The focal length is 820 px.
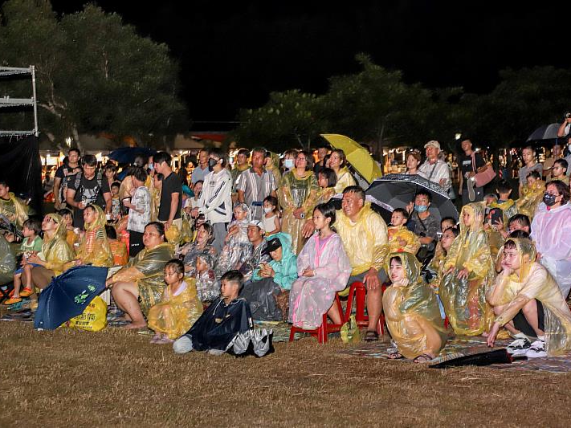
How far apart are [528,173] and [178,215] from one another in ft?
15.1

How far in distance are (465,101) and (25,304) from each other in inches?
1296

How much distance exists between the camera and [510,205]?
9.49m

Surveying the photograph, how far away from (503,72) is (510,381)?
112ft

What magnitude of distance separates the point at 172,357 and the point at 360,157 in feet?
16.5

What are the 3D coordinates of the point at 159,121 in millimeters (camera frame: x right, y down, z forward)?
(-5325, -3901, 34897)

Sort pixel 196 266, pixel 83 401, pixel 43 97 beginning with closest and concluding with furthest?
pixel 83 401 → pixel 196 266 → pixel 43 97

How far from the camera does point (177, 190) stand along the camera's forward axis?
1006 cm

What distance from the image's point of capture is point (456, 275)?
7793 mm

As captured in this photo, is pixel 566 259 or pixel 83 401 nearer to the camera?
pixel 83 401

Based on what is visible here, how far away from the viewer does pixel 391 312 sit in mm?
6964

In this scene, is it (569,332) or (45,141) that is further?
(45,141)

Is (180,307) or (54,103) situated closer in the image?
(180,307)

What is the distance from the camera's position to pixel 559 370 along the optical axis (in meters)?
6.34

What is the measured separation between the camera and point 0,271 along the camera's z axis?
30.9 ft

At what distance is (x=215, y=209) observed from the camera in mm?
10225

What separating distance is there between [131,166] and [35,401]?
6.90m

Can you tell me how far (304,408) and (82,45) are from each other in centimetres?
2904

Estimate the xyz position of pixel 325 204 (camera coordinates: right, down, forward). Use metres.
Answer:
(0.39, -0.09, 7.94)

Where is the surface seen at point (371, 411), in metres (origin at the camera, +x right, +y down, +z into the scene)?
(0.57, 1.32, 5.49)

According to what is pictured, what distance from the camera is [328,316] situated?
8112mm

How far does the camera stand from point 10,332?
8.16 meters

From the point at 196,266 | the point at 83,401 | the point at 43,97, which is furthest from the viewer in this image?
the point at 43,97
